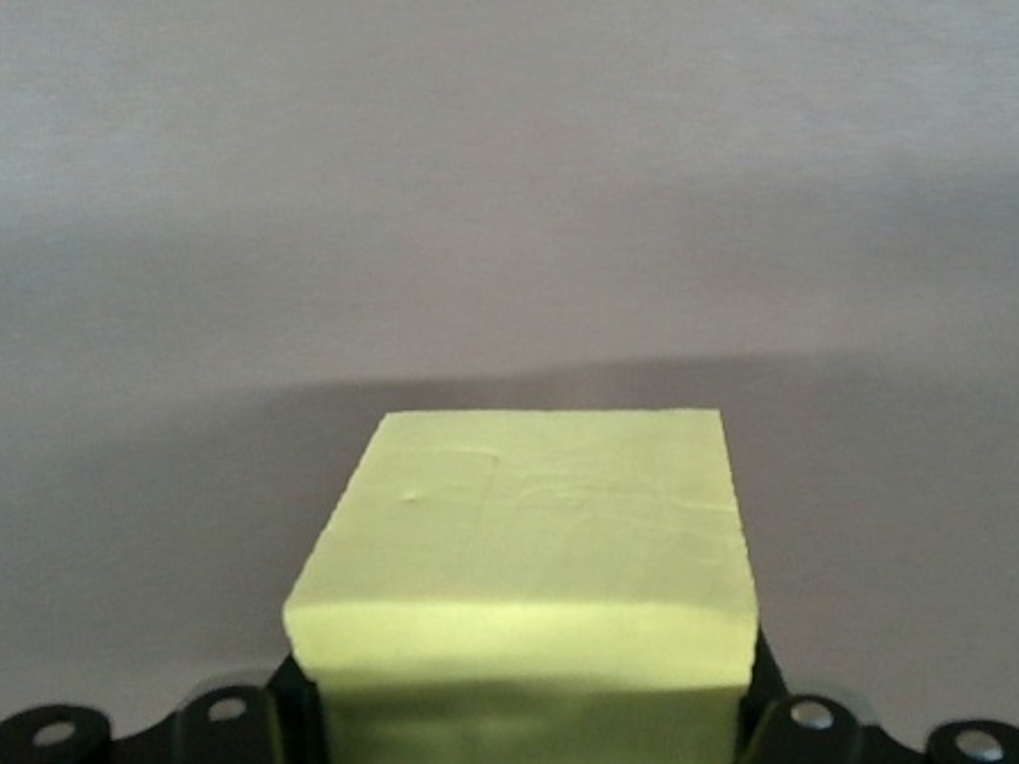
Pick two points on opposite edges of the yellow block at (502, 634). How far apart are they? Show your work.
True size ≈ 6.2 cm
Edge pixels: (288, 634), (755, 634)
Size in the image = 755 − 288 = 467 px
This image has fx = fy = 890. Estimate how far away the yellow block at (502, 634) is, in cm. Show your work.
Depth = focal length × true size / size in the image = 890 × 6.2 / 467 = 11.8 cm
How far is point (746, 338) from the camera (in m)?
0.247
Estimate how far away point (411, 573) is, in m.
0.121
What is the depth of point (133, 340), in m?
0.228
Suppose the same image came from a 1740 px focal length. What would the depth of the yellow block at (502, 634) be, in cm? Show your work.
Depth = focal length × true size / size in the image = 1740 × 6.2 / 467 = 23.1 cm
